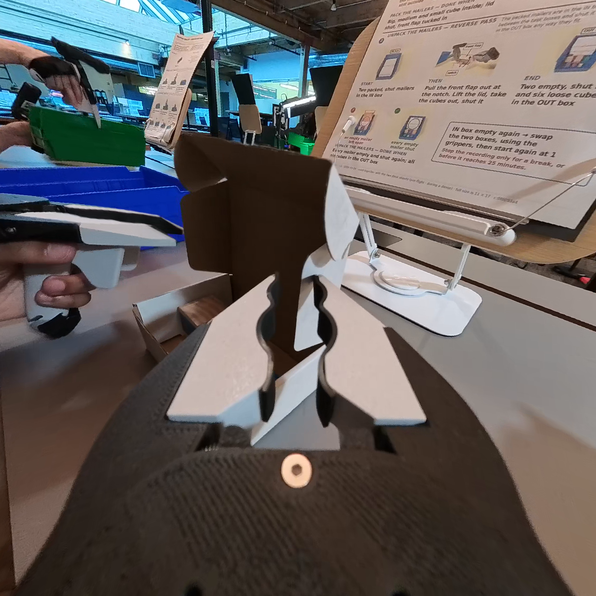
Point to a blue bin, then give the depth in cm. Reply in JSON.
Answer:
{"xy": [80, 183], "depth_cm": 47.6}

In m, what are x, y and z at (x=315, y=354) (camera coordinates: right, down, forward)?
(0.014, 0.045, 0.198)

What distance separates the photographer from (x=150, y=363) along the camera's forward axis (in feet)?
0.793

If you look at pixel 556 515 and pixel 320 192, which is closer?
pixel 320 192

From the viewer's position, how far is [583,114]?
20.7cm

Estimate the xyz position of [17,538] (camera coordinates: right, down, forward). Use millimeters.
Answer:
(-154, 132, 138)

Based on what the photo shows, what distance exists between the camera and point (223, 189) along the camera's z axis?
0.203 metres

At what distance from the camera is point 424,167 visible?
27.4 centimetres

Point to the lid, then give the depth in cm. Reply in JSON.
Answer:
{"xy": [267, 209], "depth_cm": 18.1}

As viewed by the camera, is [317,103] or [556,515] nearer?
[556,515]

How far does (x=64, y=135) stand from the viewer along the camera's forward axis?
0.730 metres

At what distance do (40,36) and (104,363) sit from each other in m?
7.701

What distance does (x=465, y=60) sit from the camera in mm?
259

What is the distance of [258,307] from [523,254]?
0.267m

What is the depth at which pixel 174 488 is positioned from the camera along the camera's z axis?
0.047m

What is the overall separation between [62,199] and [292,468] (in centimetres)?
44.1

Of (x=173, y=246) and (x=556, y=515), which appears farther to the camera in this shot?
(x=173, y=246)

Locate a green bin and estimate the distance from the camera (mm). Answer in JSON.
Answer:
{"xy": [87, 142], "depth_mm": 768}

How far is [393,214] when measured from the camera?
0.296 metres

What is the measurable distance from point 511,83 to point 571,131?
0.072m

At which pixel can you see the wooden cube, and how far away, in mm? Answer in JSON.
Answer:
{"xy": [201, 311], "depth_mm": 250}
